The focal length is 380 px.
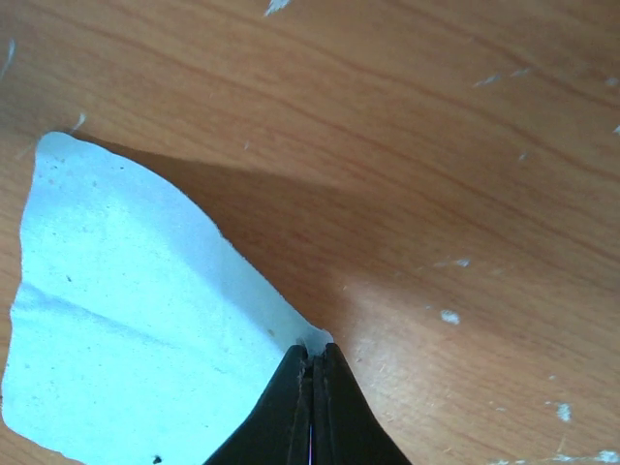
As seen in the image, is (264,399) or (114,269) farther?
(114,269)

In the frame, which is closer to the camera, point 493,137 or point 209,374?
point 493,137

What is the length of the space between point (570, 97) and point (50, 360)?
0.659 ft

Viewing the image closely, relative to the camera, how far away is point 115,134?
0.413 feet

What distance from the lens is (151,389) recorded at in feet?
0.473

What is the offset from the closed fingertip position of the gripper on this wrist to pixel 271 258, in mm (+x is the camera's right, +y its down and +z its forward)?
(-14, -24, 31)

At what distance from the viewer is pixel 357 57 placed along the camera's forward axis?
10.8 cm

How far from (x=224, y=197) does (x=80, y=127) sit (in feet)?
0.181

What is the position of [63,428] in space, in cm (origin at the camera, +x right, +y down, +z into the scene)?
(-10.3, 8.2, 15.6)

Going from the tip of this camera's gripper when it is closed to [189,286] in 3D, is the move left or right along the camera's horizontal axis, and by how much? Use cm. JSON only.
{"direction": "left", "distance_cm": 4.3}

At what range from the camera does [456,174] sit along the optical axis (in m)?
0.111

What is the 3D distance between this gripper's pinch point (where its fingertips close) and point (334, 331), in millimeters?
33

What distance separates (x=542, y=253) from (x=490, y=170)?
30 mm

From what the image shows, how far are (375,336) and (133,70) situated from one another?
4.60 inches

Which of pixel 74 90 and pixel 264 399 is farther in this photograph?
pixel 74 90

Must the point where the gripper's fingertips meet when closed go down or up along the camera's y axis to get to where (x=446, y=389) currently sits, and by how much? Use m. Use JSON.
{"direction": "down", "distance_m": 0.021}

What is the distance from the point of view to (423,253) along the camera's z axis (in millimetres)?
118

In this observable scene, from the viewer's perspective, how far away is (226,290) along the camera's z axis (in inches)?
5.06

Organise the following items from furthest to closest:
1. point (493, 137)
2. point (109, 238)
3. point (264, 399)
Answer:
point (109, 238), point (493, 137), point (264, 399)

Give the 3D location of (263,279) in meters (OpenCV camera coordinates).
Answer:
(-0.015, 0.016, 0.127)

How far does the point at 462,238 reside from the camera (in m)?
0.115

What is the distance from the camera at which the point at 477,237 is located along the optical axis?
0.114 meters

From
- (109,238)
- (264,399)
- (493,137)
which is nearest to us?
(264,399)

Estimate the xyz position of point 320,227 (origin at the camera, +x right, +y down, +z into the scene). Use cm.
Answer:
(0.3, -0.1, 12.1)

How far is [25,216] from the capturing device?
136mm

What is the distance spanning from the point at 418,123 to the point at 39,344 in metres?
0.163

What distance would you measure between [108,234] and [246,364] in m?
0.066
